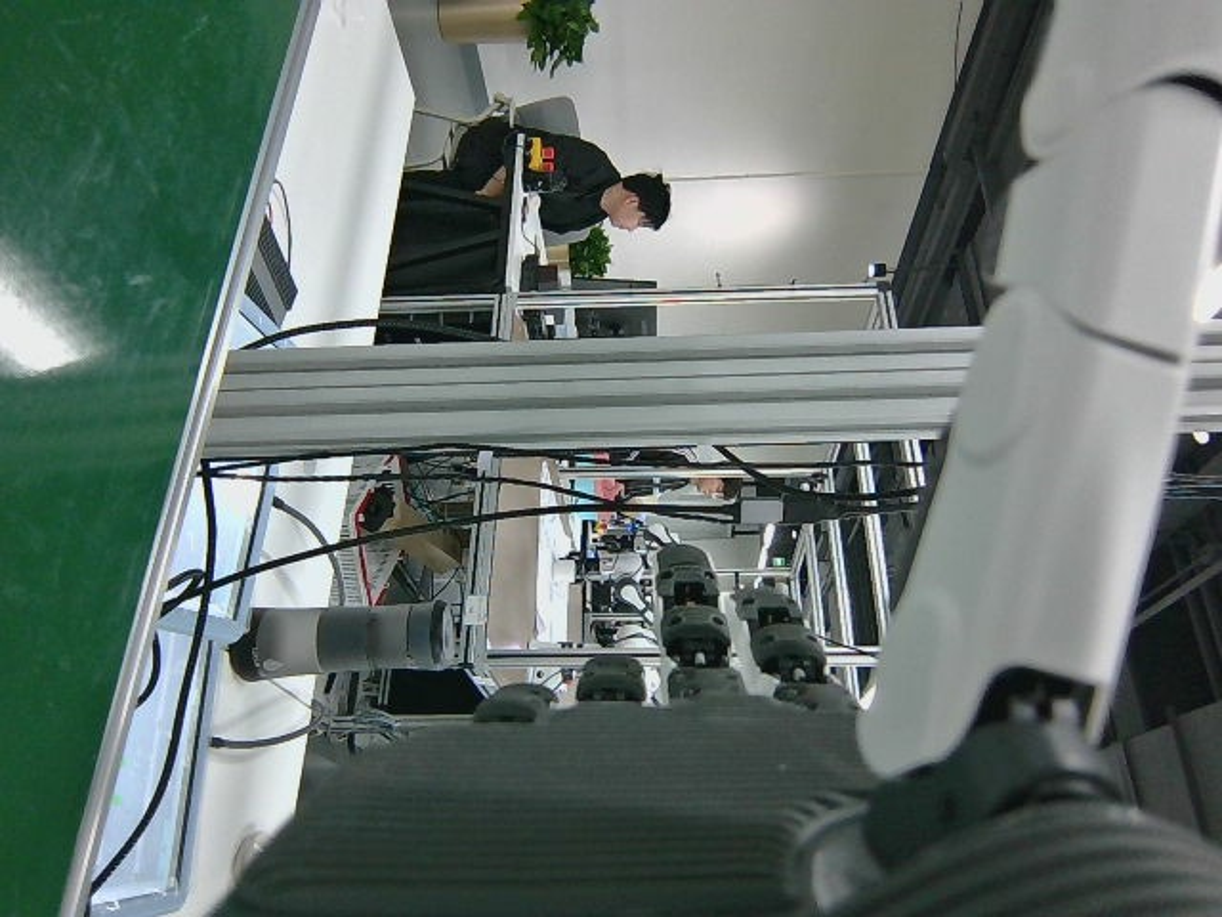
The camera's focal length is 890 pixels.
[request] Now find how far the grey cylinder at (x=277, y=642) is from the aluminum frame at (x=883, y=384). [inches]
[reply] Roughly 29.3 inches
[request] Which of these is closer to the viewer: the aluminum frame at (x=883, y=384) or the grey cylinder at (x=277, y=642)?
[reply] The aluminum frame
